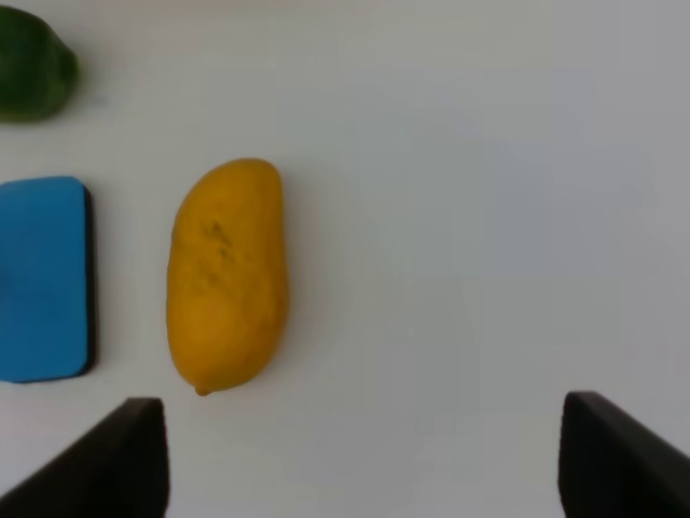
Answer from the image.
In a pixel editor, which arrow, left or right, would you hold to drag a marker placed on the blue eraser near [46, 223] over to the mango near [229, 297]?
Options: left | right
right
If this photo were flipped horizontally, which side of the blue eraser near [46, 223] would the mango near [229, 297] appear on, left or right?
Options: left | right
left
